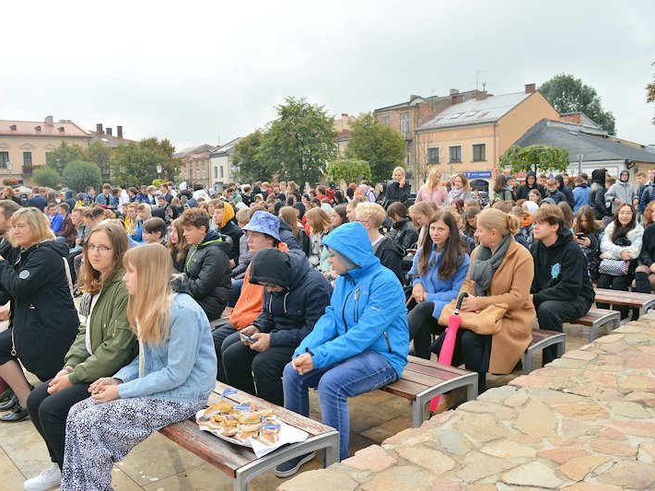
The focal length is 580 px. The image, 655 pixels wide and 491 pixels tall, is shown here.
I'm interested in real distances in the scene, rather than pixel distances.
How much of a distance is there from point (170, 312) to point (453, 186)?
26.7 feet

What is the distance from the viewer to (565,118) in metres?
51.7

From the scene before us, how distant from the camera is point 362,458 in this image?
2936 mm

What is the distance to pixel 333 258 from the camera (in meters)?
3.82

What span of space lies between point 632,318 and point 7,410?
6422 mm

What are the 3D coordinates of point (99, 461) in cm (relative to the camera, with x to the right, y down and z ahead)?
(-123, 117, 313)

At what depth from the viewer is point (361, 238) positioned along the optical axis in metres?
3.79

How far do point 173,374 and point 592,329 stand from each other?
387 centimetres

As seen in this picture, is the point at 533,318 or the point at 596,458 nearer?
the point at 596,458

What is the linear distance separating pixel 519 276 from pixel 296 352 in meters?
1.92

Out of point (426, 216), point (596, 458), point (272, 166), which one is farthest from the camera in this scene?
point (272, 166)

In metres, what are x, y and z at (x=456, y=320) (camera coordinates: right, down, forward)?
(1.02, 0.59, 4.54)

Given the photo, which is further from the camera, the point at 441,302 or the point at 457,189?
the point at 457,189

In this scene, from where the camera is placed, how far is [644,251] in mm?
6913

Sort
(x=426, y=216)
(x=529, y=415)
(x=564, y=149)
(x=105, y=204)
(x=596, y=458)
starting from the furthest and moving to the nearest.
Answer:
(x=564, y=149) → (x=105, y=204) → (x=426, y=216) → (x=529, y=415) → (x=596, y=458)

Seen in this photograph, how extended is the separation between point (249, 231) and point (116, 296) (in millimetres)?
1302

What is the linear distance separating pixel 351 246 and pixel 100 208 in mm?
6659

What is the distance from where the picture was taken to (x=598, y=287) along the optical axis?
727cm

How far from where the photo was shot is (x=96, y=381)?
3.37m

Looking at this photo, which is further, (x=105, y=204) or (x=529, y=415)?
(x=105, y=204)

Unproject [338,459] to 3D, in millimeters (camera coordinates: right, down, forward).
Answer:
(60, 1150, 3101)

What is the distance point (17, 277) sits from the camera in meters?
4.30

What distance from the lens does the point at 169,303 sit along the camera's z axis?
10.7 ft
